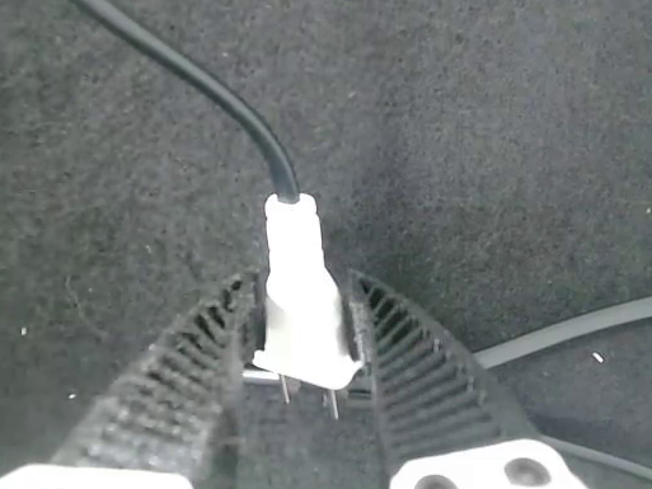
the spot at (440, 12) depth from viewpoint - 15.2 cm
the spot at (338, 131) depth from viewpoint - 15.7 cm
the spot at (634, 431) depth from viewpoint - 15.5 cm
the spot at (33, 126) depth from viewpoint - 16.0 cm
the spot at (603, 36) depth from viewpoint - 14.9 cm
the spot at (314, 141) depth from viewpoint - 15.7 cm
